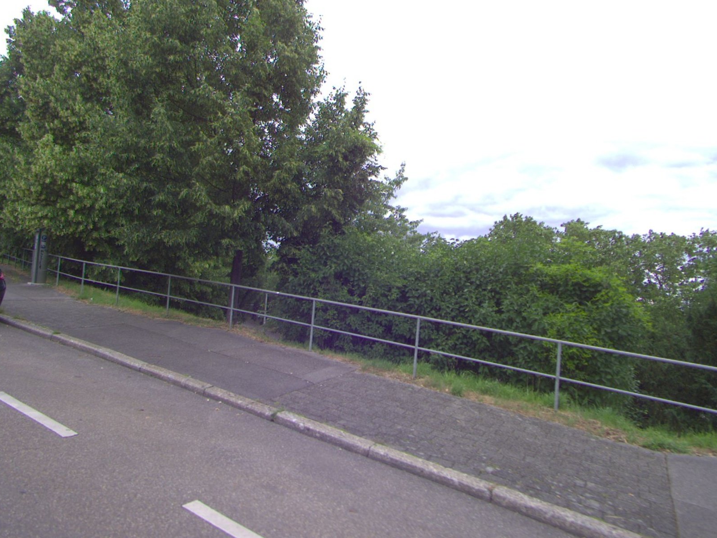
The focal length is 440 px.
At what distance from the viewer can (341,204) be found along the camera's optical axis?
10325 mm

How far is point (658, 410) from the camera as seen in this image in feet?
42.4

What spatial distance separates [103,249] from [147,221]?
606 cm

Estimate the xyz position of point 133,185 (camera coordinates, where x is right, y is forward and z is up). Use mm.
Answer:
(-4102, 8147, 1466)

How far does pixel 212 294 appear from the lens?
17627 millimetres

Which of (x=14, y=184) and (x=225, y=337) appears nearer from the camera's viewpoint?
(x=225, y=337)

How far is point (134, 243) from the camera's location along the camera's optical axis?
28.9 ft

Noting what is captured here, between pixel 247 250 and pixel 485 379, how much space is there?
5.36 m

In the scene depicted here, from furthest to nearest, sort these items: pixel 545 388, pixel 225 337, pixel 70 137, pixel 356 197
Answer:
1. pixel 70 137
2. pixel 356 197
3. pixel 225 337
4. pixel 545 388

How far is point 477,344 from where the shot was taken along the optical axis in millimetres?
8538

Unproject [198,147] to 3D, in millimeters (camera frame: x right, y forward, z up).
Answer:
(-2822, 7888, 2053)

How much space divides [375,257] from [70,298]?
8.59 meters

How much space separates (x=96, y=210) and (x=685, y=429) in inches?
721

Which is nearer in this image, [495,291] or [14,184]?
[495,291]

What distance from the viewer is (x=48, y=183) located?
12527 mm

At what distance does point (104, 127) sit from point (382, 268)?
5.96 m

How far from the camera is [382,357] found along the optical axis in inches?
354

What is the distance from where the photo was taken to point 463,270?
9144mm

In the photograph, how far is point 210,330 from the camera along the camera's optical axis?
28.6 ft

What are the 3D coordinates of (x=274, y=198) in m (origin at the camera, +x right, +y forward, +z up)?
(-1.69, 8.91, 1.36)

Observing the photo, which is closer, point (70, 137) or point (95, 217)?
point (95, 217)

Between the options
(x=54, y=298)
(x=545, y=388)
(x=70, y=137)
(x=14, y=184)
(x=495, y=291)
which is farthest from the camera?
(x=14, y=184)

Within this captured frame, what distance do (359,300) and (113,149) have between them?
540 cm
